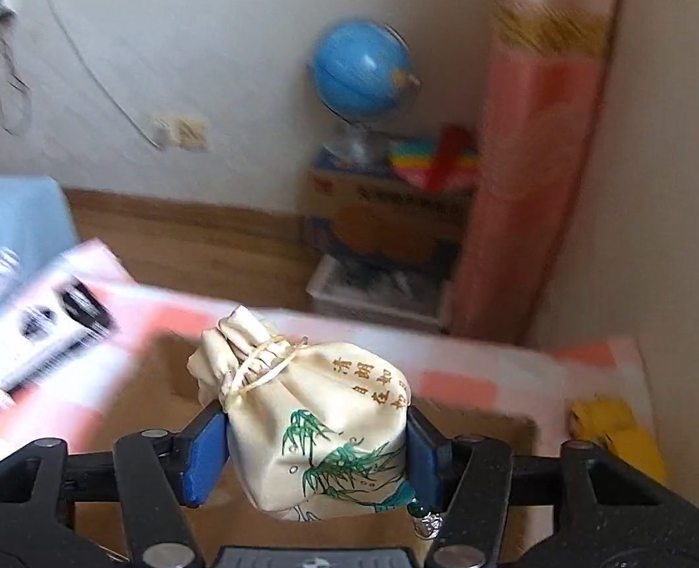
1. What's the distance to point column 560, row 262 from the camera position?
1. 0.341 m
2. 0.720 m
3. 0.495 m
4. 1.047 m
2
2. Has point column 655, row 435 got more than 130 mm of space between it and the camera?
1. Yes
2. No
1
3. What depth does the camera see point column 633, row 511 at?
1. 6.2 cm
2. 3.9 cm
1
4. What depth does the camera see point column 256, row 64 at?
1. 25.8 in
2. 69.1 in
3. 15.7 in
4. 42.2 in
4
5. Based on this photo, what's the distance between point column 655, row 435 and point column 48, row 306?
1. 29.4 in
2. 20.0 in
2
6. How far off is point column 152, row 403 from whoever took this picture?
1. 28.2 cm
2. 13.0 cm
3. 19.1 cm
1
